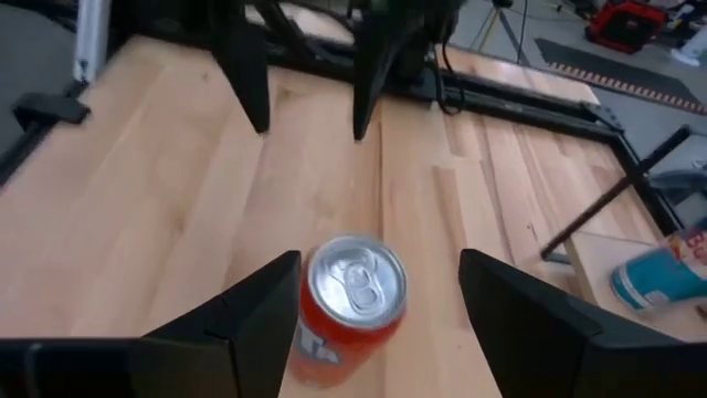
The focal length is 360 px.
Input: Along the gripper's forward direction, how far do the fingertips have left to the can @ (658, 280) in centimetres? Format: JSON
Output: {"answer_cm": 15.6}
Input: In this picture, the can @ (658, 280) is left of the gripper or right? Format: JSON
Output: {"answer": "right"}
